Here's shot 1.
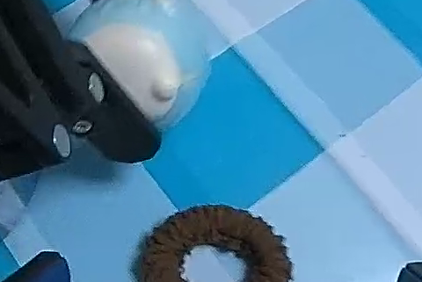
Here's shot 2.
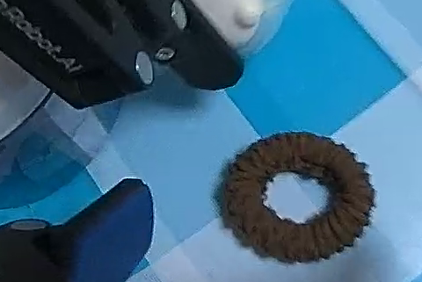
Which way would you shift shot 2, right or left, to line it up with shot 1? Left.
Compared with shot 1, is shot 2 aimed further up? No.
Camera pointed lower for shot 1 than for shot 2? No.
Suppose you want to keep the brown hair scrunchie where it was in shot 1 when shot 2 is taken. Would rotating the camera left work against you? Yes.
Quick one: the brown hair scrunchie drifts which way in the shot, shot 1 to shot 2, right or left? Right.
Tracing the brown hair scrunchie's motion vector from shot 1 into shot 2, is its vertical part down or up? Up.
